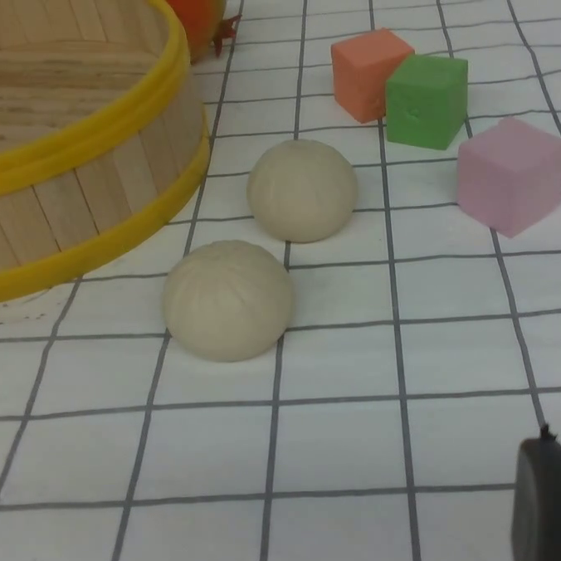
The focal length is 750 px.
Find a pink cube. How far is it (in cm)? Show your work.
Location: (511, 158)
Edges: (487, 226), (531, 126)
Apparent size = sqrt((531 - 487)**2 + (226 - 126)**2) = 109 px
True size ~ 4.8 cm
Depth = focal length * true size / apparent size = 750 * 4.8 / 109 = 33.0 cm
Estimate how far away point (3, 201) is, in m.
0.313
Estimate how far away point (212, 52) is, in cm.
49.7
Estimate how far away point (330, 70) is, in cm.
46.1
